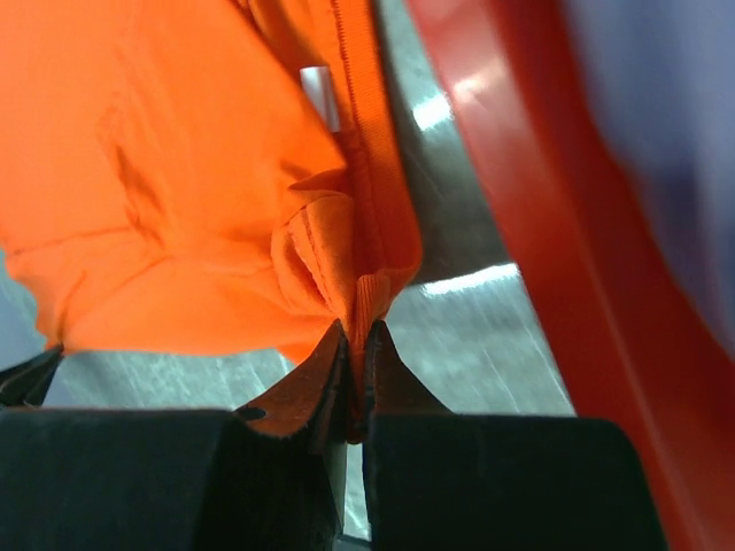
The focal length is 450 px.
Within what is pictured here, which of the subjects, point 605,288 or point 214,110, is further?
point 214,110

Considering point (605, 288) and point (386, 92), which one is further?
point (386, 92)

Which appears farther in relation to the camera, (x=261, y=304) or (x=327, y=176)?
(x=261, y=304)

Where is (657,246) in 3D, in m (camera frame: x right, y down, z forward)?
(0.085, -0.008, 0.135)

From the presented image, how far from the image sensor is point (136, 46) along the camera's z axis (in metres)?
0.22

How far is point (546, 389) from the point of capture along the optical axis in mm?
178

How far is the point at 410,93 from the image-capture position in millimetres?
160

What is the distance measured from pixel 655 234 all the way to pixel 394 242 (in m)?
0.09

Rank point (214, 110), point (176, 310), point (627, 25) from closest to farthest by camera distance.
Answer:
point (627, 25) < point (214, 110) < point (176, 310)

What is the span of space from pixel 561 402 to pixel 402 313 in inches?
2.96

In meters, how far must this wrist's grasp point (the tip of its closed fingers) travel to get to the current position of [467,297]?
0.05

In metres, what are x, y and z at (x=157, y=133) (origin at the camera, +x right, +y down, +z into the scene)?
(-0.120, -0.076, 0.245)

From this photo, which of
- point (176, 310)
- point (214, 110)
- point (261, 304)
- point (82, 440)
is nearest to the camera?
point (82, 440)

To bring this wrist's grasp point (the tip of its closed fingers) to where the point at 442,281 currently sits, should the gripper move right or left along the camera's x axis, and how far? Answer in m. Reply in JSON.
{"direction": "right", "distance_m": 0.032}

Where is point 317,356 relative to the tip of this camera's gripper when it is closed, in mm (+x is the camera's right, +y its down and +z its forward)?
(-9, 1, -41)

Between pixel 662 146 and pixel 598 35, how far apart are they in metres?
0.04

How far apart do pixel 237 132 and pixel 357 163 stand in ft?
0.23

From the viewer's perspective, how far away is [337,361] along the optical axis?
0.10 m

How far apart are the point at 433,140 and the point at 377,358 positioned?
90mm

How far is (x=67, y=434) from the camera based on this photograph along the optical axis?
0.03m

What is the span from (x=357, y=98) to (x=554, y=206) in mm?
83

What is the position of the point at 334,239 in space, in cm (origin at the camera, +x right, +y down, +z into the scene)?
(-1.6, -1.2, 16.7)

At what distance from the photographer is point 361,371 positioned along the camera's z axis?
0.10 metres

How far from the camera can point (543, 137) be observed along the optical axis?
0.13 meters

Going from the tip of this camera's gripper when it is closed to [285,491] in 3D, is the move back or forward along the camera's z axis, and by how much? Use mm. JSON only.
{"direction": "back", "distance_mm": 97}

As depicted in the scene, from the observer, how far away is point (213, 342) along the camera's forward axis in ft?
1.00

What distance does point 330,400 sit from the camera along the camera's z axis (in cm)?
8.4
